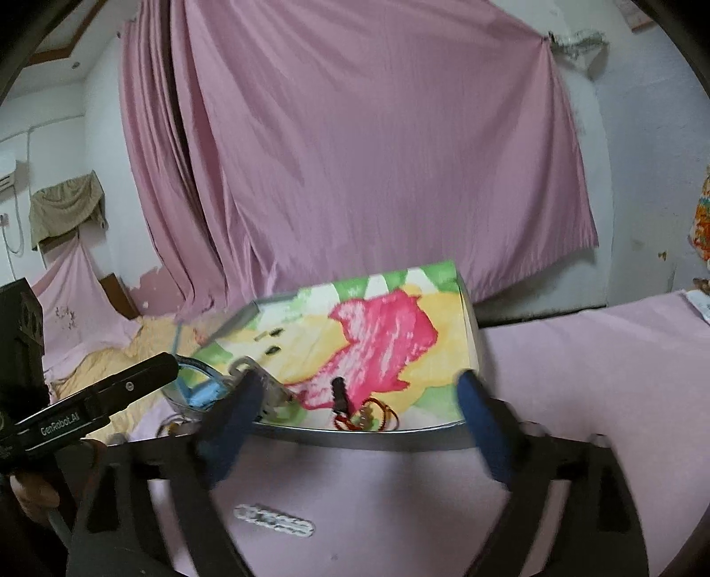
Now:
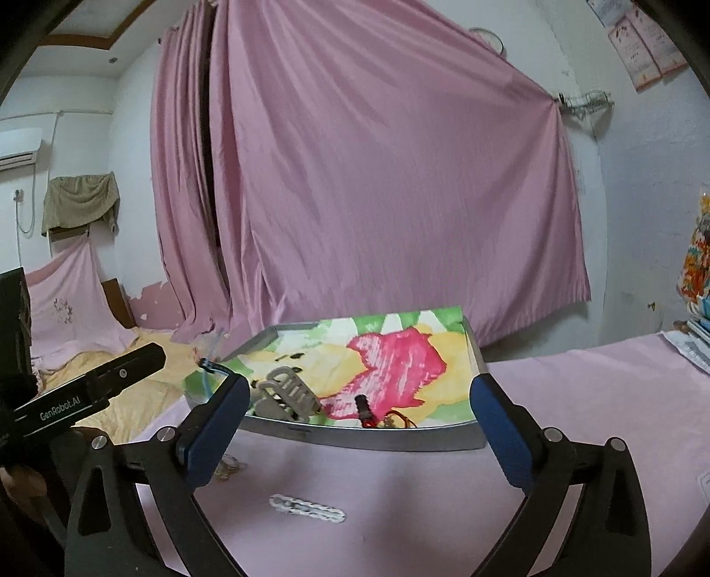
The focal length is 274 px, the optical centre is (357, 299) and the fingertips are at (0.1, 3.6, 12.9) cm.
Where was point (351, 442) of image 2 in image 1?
[322, 441]
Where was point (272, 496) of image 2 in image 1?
[237, 507]
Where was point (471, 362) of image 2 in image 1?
[467, 331]
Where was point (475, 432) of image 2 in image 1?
[463, 433]
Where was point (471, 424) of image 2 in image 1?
[459, 425]
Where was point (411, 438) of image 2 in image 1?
[387, 440]
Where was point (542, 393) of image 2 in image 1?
[552, 368]
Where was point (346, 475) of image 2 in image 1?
[317, 480]
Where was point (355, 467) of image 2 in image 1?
[328, 470]
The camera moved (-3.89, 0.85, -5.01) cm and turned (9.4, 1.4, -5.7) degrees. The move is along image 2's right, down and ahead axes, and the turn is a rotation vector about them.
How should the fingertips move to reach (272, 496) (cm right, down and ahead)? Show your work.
Same point in image 1: (237, 507)
Lens distortion: too large to triangulate
Estimated depth: about 17.5 cm
Right of the camera: about -7.0 cm
Down from the camera: about 16.4 cm
From the fingertips = (right, down, depth) - fingertips = (-7.0, 16.4, 17.5) - (0.1, 3.6, 12.9) = (-7.1, 12.8, 4.6) cm
Would the fingertips close on that exact spot? no
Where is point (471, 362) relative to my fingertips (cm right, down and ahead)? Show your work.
Same point in image 1: (467, 331)
Lens distortion: too large to triangulate
Estimated depth: about 31.5 cm
Right of the camera: about 14.3 cm
Down from the camera: about 7.9 cm
From the fingertips = (right, down, depth) - fingertips = (14.3, 7.9, 31.5) - (0.1, 3.6, 12.9) = (14.2, 4.3, 18.6) cm
Would the fingertips close on that exact spot? no
